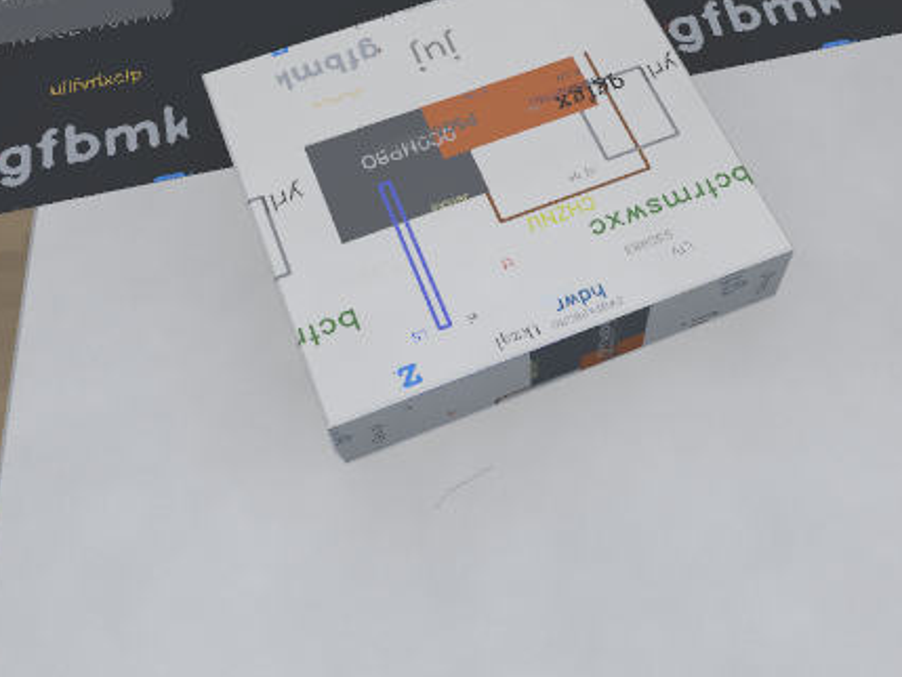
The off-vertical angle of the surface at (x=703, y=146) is 90°.
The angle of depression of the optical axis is 65°.
